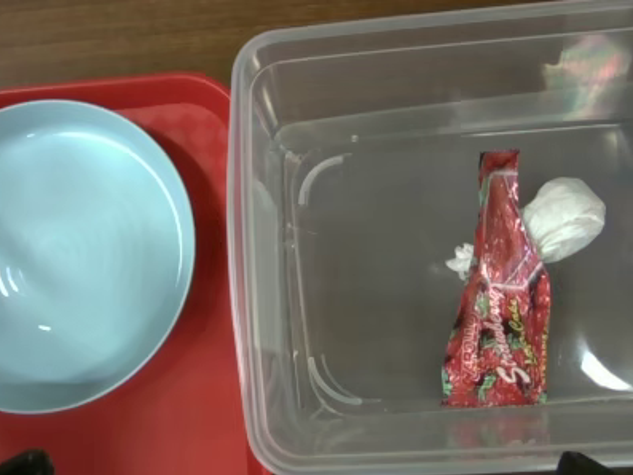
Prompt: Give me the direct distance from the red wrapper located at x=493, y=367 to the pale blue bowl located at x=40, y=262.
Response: ~27.0 cm

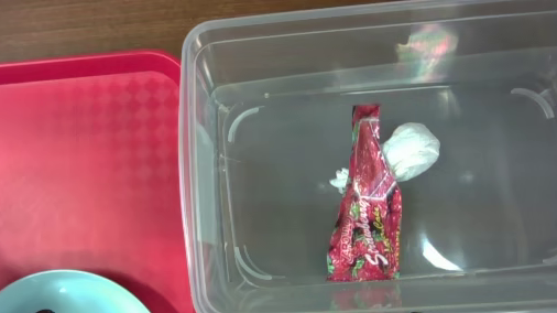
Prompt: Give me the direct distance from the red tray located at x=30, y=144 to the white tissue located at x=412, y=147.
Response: ~32.4 cm

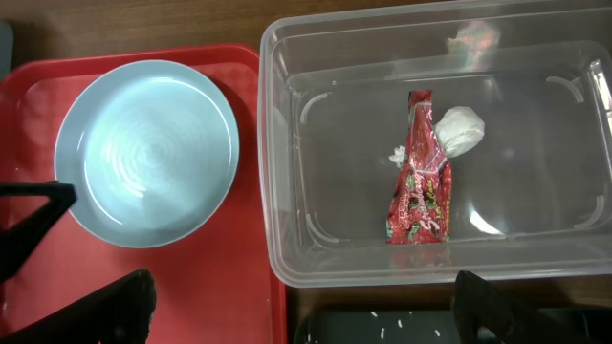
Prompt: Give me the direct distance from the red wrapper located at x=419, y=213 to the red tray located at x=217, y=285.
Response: ~19.8 cm

